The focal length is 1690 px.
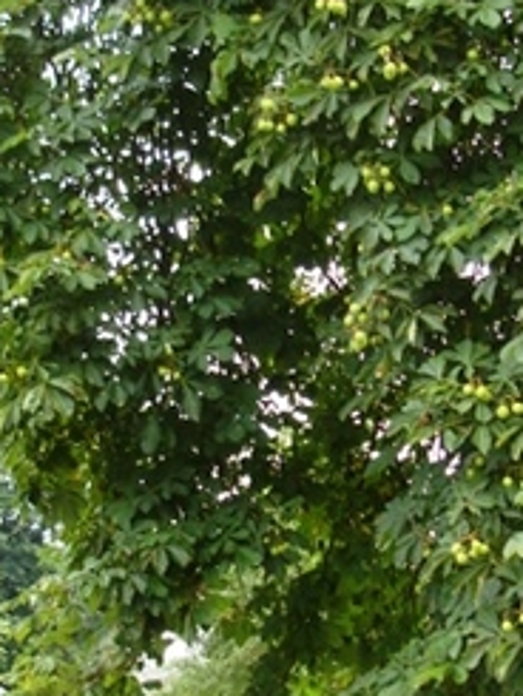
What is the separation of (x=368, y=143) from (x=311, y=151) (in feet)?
0.89

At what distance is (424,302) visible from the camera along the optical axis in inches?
302

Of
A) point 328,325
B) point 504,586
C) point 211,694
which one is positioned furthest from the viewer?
point 211,694

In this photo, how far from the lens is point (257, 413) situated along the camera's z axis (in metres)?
9.15

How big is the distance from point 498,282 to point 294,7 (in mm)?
1676

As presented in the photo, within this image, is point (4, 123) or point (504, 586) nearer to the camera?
point (504, 586)

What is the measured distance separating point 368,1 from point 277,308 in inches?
94.0

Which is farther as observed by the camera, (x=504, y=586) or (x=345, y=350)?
(x=345, y=350)

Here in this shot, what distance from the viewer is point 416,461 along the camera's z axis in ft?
25.8

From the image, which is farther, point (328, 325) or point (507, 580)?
point (328, 325)

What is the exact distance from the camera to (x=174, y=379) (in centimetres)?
852

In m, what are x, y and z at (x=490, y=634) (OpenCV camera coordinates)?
(0.93, 1.16, 6.78)

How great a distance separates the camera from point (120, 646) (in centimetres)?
888

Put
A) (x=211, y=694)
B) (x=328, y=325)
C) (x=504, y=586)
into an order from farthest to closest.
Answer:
(x=211, y=694) > (x=328, y=325) > (x=504, y=586)

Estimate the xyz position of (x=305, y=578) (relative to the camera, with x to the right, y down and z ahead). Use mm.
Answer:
(271, 1415, 10340)

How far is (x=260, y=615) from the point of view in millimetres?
10302

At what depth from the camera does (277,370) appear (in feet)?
30.9

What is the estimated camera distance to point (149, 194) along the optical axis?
30.0ft

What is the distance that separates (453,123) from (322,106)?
1.95 ft

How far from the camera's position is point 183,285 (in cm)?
876

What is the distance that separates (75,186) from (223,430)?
4.85 ft

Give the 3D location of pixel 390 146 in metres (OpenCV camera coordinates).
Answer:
(0.59, -0.92, 7.72)

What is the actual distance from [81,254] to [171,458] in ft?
4.24
